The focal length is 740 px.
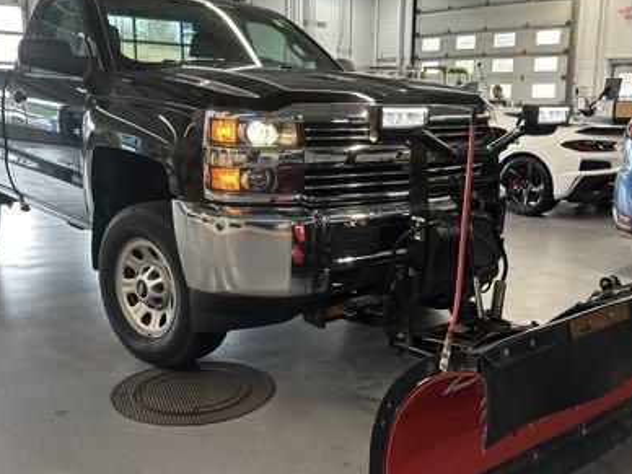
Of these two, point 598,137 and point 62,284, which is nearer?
point 62,284

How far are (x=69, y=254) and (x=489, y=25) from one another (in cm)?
1487

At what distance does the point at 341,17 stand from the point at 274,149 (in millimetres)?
19774

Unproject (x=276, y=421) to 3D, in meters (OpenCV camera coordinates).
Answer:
(-0.16, 0.75, 3.00)

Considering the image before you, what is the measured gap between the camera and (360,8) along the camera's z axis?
21971 mm

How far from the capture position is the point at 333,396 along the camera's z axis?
3251 mm

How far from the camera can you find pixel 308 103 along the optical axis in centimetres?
281

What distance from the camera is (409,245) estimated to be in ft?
9.54

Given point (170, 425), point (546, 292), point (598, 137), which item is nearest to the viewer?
point (170, 425)

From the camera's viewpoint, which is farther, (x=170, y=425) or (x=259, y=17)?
(x=259, y=17)

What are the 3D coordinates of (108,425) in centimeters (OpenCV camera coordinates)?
(-82, 75, 294)

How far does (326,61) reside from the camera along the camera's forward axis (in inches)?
173

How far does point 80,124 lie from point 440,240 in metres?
1.90

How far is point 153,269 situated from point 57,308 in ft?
4.91

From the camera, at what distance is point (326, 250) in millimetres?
2762

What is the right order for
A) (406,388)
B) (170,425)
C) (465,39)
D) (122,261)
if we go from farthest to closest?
(465,39) → (122,261) → (170,425) → (406,388)

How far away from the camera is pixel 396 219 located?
295 cm

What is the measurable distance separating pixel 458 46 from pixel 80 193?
55.4 feet

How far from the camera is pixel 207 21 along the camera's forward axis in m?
4.08

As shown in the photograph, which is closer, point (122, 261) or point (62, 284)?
point (122, 261)

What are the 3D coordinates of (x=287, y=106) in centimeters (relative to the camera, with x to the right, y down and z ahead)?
(-11, -49, 277)

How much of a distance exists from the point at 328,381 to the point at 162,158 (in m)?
1.26

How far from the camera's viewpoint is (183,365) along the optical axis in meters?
3.49
